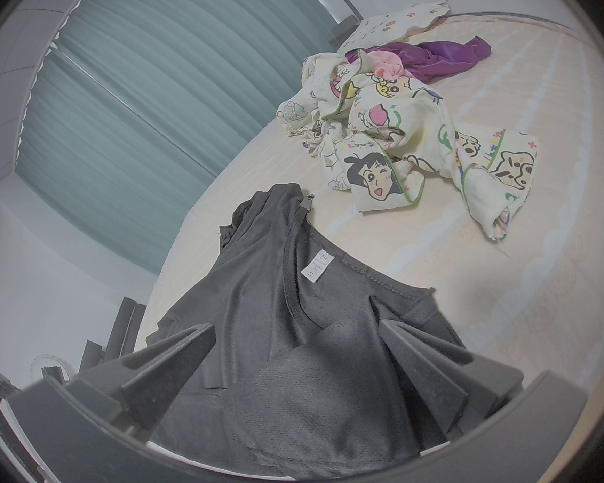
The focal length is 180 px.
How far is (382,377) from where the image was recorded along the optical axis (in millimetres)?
82

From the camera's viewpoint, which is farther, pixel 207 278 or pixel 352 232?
pixel 207 278

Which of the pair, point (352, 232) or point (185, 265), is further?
point (185, 265)

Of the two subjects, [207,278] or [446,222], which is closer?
[446,222]

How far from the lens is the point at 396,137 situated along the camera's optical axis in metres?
0.13

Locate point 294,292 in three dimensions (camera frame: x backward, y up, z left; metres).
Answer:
(-0.168, -0.048, 0.006)

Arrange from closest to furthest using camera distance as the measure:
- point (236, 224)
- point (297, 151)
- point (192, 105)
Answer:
point (236, 224), point (297, 151), point (192, 105)

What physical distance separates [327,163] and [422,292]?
17.4cm

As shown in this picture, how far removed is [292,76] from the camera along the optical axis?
44.17 inches

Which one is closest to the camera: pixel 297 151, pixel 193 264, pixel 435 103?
pixel 435 103

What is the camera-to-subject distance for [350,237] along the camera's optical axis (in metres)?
0.17

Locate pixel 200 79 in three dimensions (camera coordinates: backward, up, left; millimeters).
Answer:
(-940, 1238, 763)

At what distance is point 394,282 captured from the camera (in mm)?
123

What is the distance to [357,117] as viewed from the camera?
6.65 inches

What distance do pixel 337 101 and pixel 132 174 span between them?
78.03 inches

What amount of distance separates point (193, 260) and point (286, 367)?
47.6cm

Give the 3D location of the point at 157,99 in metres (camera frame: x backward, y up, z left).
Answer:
(-0.914, 1.121, 1.136)

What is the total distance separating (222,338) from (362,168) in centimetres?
24.1

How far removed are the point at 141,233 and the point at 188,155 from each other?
1146 millimetres

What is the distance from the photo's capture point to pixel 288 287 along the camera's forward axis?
16.9 cm

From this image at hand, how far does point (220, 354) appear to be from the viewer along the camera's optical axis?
188mm

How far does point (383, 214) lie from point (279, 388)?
16.8cm

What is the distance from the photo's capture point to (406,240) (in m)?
0.14
